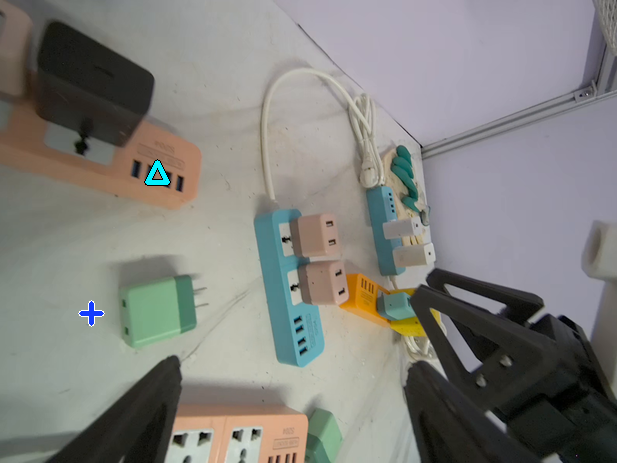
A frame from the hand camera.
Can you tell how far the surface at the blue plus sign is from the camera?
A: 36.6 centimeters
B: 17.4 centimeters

B

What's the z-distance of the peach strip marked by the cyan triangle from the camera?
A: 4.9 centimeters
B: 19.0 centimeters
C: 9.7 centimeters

B

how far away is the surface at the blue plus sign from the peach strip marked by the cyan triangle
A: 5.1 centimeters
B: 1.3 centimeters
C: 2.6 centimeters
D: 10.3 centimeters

D

